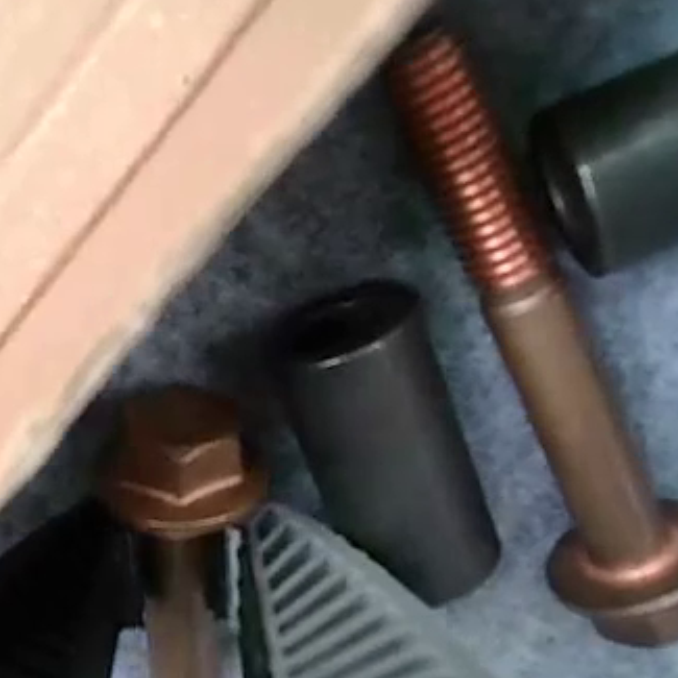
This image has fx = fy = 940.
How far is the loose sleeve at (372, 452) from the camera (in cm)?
10.2
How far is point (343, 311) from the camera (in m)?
0.105
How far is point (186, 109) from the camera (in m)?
0.097
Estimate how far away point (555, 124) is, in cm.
9.2
